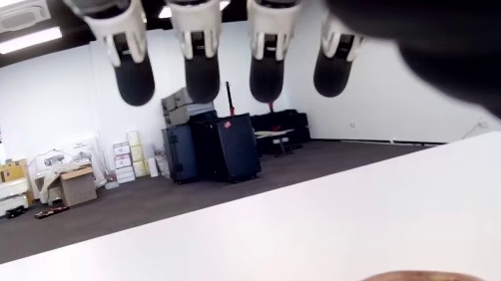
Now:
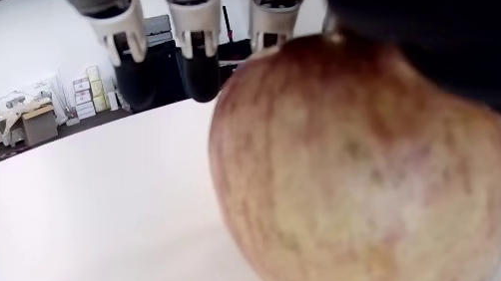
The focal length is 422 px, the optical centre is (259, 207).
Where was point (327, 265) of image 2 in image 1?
out of view
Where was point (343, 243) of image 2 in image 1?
out of view
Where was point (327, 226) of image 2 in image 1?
out of view
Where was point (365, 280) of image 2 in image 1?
out of view
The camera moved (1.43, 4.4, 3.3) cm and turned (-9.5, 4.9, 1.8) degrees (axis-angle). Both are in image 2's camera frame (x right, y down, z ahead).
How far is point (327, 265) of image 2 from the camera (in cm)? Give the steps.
Same point in image 1: out of view, so can't triangulate
Estimated depth ≈ 7.2 cm
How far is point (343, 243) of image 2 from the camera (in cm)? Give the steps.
Same point in image 1: out of view, so can't triangulate
Estimated depth ≈ 6.7 cm
